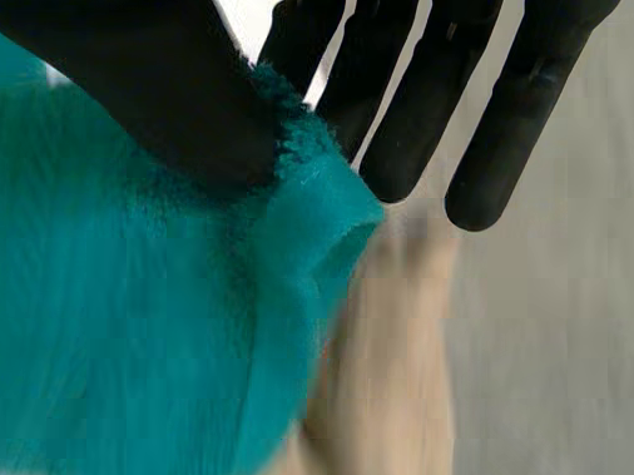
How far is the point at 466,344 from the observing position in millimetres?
624

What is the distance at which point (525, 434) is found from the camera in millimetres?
621

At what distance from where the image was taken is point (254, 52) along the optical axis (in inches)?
17.85

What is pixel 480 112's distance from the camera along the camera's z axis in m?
0.55

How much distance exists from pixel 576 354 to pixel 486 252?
0.510 ft

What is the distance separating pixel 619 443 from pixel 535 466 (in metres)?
0.10

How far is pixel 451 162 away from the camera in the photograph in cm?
57.8

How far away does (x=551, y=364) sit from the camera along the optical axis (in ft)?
1.93

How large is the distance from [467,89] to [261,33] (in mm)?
243

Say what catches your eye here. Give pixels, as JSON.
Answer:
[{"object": "green towel", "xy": [89, 331]}]

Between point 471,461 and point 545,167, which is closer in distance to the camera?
point 545,167

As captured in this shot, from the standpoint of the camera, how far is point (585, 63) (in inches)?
19.77

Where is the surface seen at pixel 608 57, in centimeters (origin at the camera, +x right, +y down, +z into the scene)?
(30.1, -18.6, 49.3)

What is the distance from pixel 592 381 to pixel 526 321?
0.10 metres

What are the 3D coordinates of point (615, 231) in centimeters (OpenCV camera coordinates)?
(32.4, -0.7, 52.9)

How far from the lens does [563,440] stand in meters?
0.60
